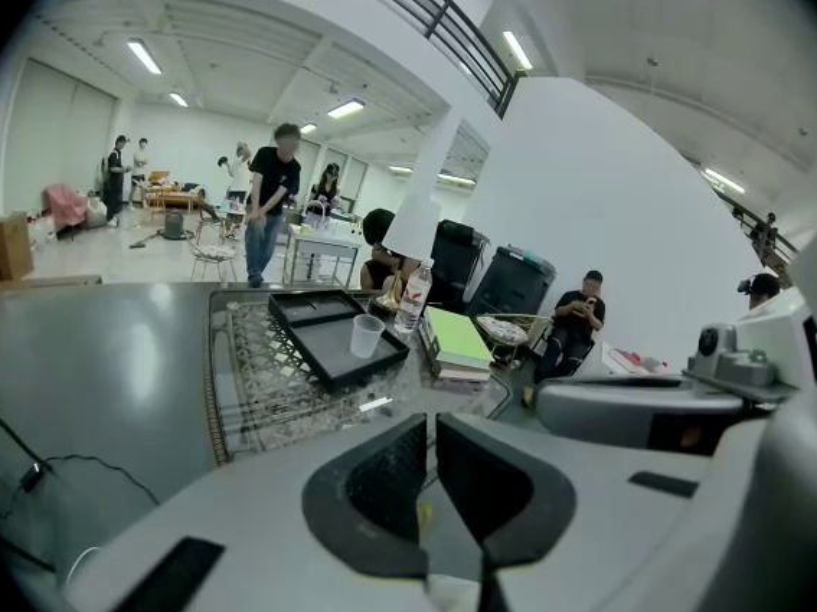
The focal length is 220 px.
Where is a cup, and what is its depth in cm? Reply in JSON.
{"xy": [365, 343], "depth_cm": 44.5}
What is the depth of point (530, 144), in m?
2.27
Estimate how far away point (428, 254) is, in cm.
64.7
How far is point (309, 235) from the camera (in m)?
1.86
